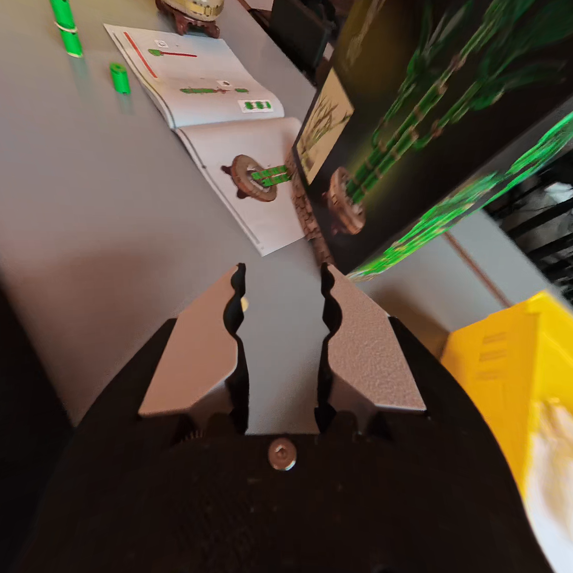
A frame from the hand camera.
- What is the direct line distance between the short green stalk at (66, 28) and the booklet at (217, 93)? Report lengths in m. Tell me briefly.
- Somewhere around 0.158 meters.
- What is the direct line distance between the spot at pixel (6, 9) and the spot at pixel (49, 491)? Report lengths in m. Tell me briefly.
- Somewhere around 0.498 meters.
- What is the direct line distance between the spot at pixel (85, 311) and the loose green cylinder at (119, 77)? Report lengths in m. Tell me briefly.
- Somewhere around 0.268 meters.
- What is the direct line distance between the spot at pixel (125, 330) and the spot at pixel (30, 492)? Report lengths in m. Tell me briefly.
- Somewhere around 0.096 meters.
- What is the direct line distance between the spot at pixel (54, 51) and the spot at pixel (190, 118)? Report lengths in m. Tell me briefly.
- Somewhere around 0.158 meters.
- Which one's further back, the booklet at (217, 93) or the loose green cylinder at (119, 77)? Answer in a sentence.
- The booklet is the more distant one.
